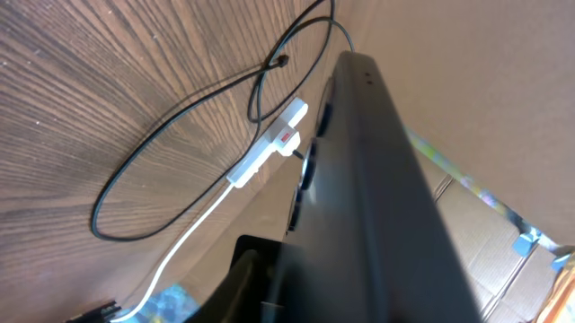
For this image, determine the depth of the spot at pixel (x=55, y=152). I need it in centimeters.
19.2 cm.
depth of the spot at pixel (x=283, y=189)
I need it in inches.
37.0 in.
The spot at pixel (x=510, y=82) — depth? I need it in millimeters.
535 mm.
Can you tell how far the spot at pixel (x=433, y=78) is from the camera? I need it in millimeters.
661 mm.
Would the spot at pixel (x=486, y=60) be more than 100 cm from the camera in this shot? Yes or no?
No.
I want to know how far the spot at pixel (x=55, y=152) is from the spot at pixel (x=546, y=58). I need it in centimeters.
64.3 cm.
